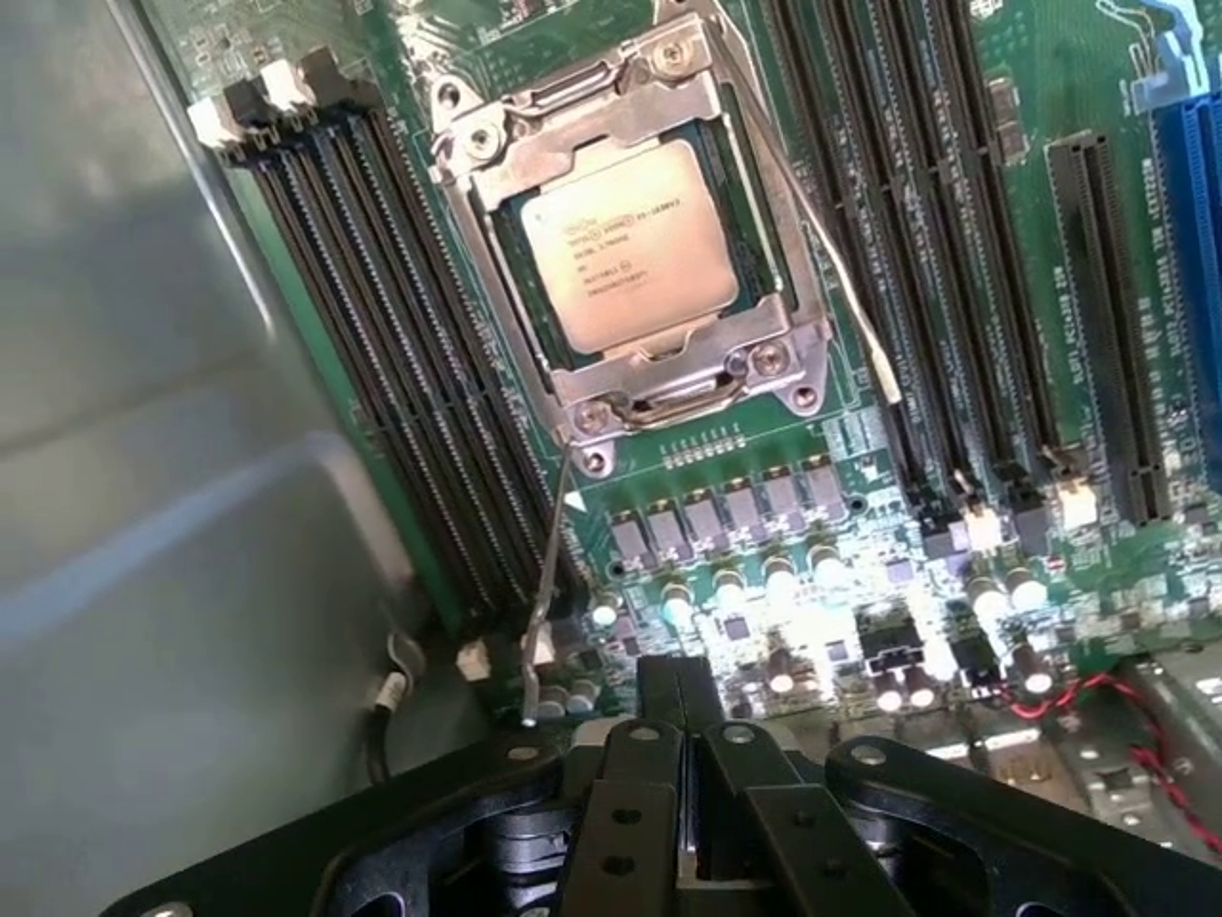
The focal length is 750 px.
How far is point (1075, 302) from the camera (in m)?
0.168
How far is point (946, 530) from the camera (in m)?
0.173
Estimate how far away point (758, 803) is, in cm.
8.7
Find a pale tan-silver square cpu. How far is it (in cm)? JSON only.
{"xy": [629, 241], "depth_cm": 17.0}
